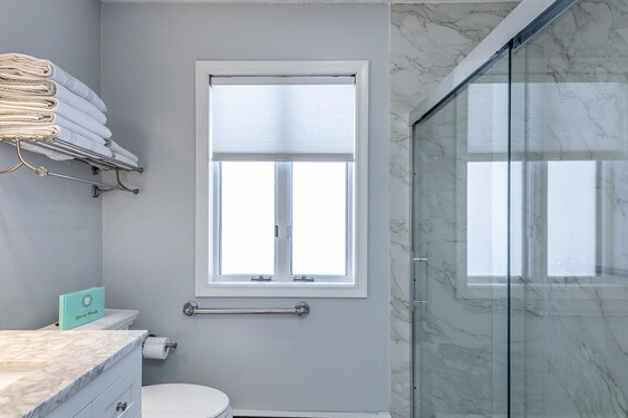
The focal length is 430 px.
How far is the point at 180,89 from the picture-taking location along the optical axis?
6.90 feet

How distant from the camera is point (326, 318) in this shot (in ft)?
6.91

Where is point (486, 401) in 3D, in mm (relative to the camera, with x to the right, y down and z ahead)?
(546, 611, 1387)

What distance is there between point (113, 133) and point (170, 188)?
0.39 metres

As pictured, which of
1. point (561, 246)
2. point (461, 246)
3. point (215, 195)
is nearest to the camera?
point (561, 246)

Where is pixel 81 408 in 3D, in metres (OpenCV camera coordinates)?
(-0.49, 0.42, 0.91)

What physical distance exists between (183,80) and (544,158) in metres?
1.66

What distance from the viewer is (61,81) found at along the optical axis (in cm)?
134

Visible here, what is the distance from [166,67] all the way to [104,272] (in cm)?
105

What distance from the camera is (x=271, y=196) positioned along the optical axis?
7.17 feet

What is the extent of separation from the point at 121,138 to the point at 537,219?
1.84 m

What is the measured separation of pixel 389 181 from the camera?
6.95ft

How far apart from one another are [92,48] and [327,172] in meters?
1.26

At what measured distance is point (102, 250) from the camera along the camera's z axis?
2.09 metres

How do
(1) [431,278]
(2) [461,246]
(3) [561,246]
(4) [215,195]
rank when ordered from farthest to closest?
(4) [215,195]
(1) [431,278]
(2) [461,246]
(3) [561,246]

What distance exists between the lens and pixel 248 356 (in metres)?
2.10

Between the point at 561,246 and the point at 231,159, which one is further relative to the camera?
the point at 231,159

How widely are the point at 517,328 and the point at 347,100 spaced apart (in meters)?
1.32

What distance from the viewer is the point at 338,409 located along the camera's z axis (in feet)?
6.91

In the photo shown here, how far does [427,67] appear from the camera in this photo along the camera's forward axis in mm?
2127

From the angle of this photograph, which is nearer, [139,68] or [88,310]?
[88,310]

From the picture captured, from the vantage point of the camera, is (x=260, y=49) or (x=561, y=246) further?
(x=260, y=49)

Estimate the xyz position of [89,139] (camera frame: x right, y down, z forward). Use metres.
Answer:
(-0.78, -0.24, 1.49)
